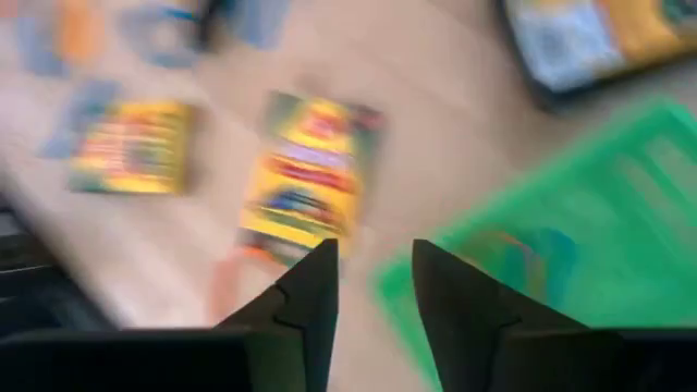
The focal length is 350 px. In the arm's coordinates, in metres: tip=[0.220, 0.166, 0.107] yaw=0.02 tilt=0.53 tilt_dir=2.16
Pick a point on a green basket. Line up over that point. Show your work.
Green basket: pixel (566, 240)
Spot straight below the gripper: (421, 239)
Offset right in the image ~ 0.082 m
Offset up in the image ~ 0.000 m
Image right, in the arm's axes = (cos(yaw), sin(yaw)) = (cos(0.02), sin(0.02)) = (1.000, 0.020)
Image up, in the arm's axes = (-sin(yaw), cos(yaw)) = (-0.020, 1.000)
Move = offset right * image right + offset up * image up = 0.082 * (1.000, 0.020) + 0.000 * (-0.020, 1.000) = (0.082, 0.002) m
Goal = tip + move = (0.220, 0.166) + (0.082, 0.002) = (0.302, 0.168) m
Distance to move = sqrt(0.082**2 + 0.002**2) = 0.082 m
Lined up already (within 0.02 m)? 0.082 >= 0.02, so no
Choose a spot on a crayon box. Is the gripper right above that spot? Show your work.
Crayon box: pixel (305, 173)
Spot straight below the gripper: (421, 239)
Offset right in the image ~ -0.073 m
Offset up in the image ~ 0.042 m
Image right, in the arm's axes = (cos(yaw), sin(yaw)) = (cos(0.02), sin(0.02)) = (1.000, 0.020)
Image up, in the arm's axes = (-sin(yaw), cos(yaw)) = (-0.020, 1.000)
Move = offset right * image right + offset up * image up = -0.073 * (1.000, 0.020) + 0.042 * (-0.020, 1.000) = (-0.074, 0.041) m
Goal = tip + move = (0.220, 0.166) + (-0.074, 0.041) = (0.146, 0.207) m
Distance to move = sqrt((-0.074)**2 + 0.041**2) = 0.085 m
Lined up (within 0.02 m)? 0.085 >= 0.02, so no
